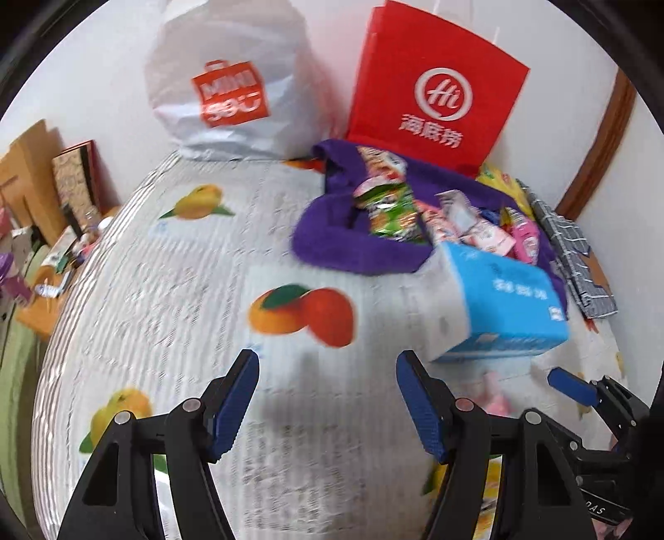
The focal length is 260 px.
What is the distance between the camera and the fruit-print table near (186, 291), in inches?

7.3 inches

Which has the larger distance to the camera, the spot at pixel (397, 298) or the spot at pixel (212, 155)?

The spot at pixel (212, 155)

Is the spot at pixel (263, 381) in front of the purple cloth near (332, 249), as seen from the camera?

Yes

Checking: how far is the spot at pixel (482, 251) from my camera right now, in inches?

7.4 inches

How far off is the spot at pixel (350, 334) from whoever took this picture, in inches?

7.6 inches

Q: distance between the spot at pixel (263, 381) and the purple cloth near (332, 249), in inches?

4.6 inches

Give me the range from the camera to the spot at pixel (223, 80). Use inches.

8.2 inches

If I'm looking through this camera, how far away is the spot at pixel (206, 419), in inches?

2.6 inches

